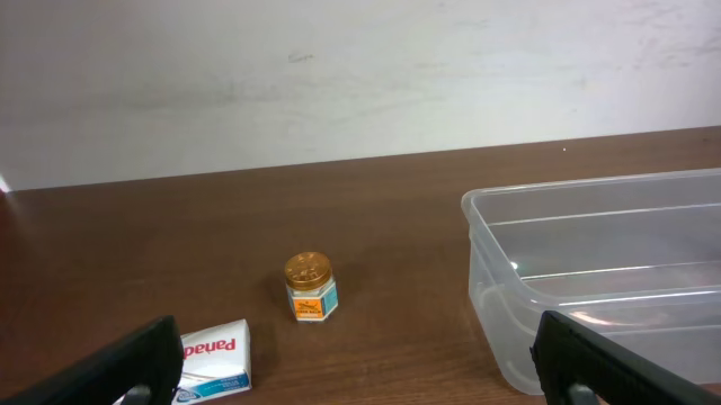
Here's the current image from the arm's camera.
**What is the true length of the jar seen at x=309, y=271, not its size in pixels?
[A] 9 in [B] 2 in [C] 4 in [D] 6 in**
B

**Could you tell me whether the jar seen at x=309, y=271 would fit into a gap 3 in wide?
[A] No [B] Yes**
B

